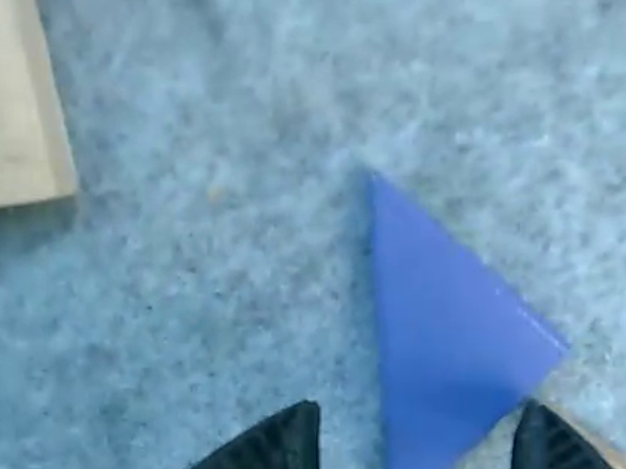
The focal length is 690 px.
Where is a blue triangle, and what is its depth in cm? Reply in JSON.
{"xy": [465, 348], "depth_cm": 12.5}
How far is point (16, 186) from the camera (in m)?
0.121
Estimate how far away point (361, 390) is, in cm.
13.7
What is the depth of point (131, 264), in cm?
13.3
